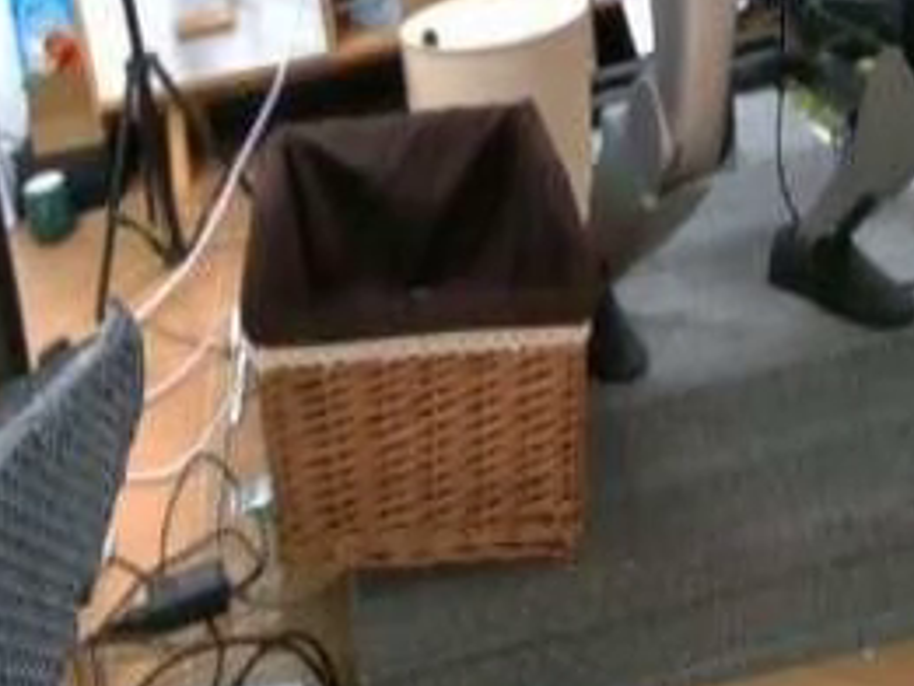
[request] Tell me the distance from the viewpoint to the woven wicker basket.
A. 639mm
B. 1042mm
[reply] B
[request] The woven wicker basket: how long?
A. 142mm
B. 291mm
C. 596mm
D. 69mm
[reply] B
